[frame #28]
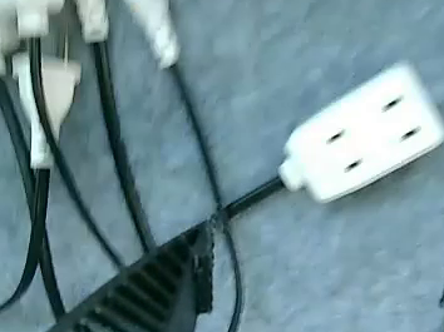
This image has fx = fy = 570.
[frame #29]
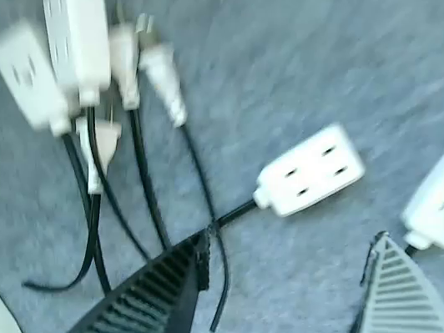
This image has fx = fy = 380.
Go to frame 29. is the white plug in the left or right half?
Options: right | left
right
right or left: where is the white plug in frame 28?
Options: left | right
right
